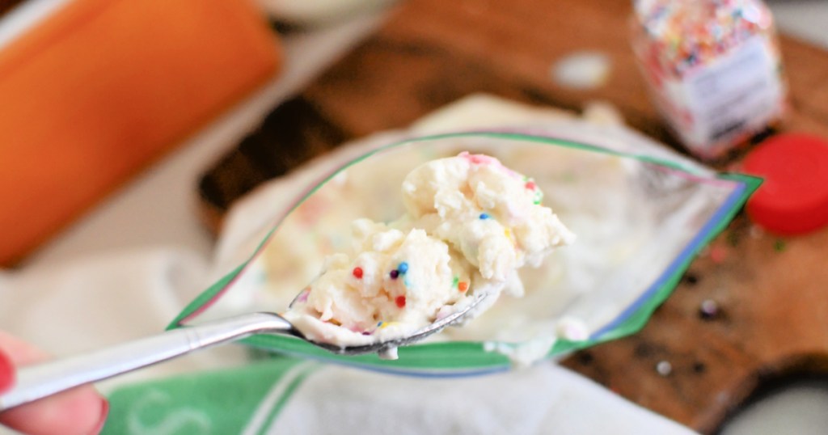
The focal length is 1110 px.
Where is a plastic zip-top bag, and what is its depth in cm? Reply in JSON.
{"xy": [559, 295], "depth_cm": 29.3}
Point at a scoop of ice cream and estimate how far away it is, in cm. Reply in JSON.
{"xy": [432, 252], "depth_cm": 22.1}
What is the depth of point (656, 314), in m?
0.30
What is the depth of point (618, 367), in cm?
29.5
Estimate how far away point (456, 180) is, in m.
0.23
